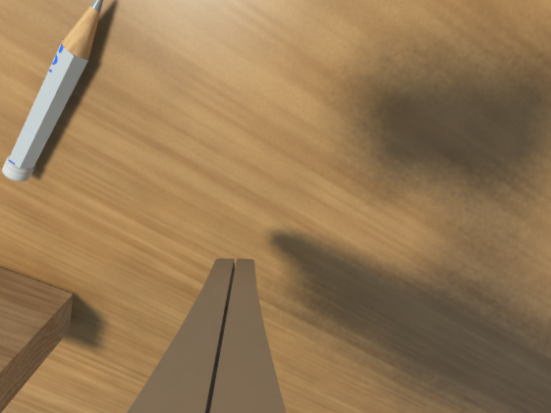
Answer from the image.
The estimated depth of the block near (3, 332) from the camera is 14.6 centimetres.
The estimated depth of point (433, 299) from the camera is 15.0 centimetres.
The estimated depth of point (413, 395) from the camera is 18.7 centimetres.
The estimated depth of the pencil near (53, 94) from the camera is 11.1 centimetres.
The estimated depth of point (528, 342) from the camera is 15.6 centimetres.
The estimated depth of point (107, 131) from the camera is 12.6 centimetres.
